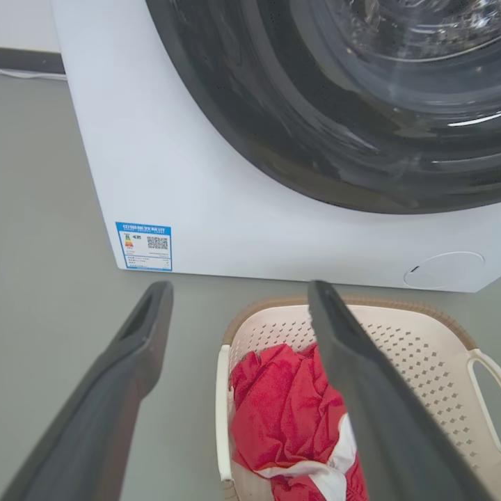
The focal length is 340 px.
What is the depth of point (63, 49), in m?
0.253
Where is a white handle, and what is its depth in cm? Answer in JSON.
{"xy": [477, 357], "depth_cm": 36.4}
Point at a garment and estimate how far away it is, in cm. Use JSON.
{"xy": [291, 428], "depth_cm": 38.9}
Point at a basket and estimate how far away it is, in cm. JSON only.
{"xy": [422, 339], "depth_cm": 41.8}
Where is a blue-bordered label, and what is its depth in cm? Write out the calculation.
Pixel: (146, 239)
Edges: (121, 245), (171, 249)
Size in pixels = √((171 − 121)² + (249 − 245)²) = 50 px
Physical size ≈ 7.0 cm
Depth = focal length × physical size / size in pixels = 340 × 7.0 / 50 = 47.6 cm
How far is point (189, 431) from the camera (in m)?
0.417
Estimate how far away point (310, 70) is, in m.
0.264
